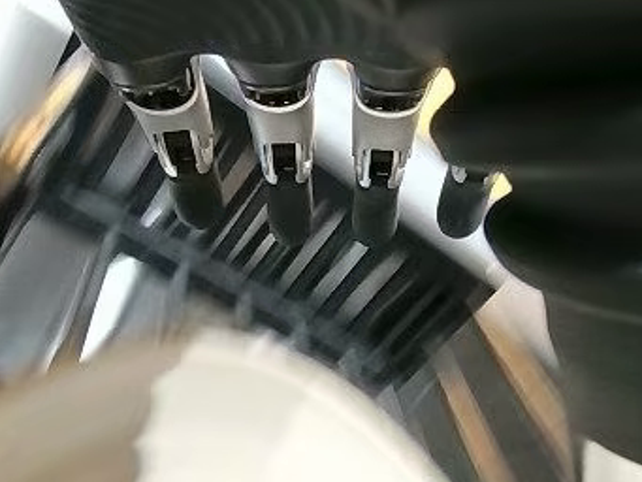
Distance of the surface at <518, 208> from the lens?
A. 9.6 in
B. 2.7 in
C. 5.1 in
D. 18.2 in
B. 2.7 in
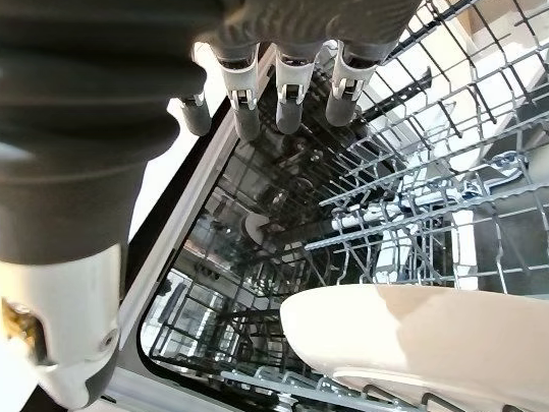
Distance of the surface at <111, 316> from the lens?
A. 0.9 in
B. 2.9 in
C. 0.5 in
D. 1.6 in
B. 2.9 in
